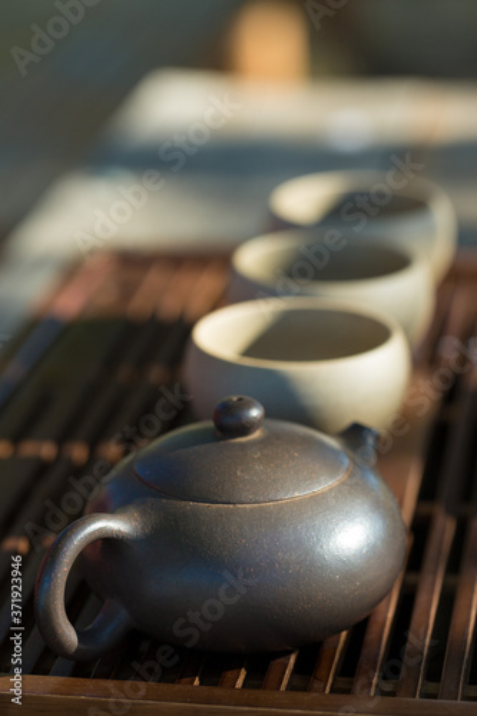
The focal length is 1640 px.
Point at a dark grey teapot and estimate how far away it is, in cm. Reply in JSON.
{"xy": [231, 540], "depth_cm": 51.9}
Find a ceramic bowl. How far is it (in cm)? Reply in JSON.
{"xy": [301, 363], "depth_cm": 62.6}
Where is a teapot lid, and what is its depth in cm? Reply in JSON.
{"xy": [242, 458], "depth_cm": 53.3}
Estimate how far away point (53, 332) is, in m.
0.770
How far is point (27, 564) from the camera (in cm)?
58.7
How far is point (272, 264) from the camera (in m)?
0.718
